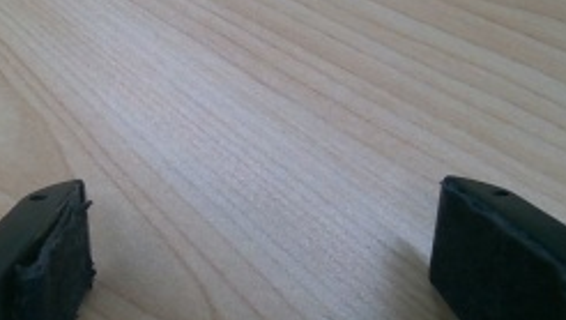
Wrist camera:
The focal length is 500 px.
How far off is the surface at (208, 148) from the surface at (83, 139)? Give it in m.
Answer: 0.031 m
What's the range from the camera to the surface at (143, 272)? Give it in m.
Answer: 0.103 m
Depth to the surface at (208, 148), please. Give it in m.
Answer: 0.120 m
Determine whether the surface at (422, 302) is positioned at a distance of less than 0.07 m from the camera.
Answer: no
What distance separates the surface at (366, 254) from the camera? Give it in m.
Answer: 0.111 m
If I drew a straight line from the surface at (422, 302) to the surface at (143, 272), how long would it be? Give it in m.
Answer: 0.059 m
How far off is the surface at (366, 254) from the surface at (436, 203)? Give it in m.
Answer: 0.021 m
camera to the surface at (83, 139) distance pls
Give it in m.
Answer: 0.118 m
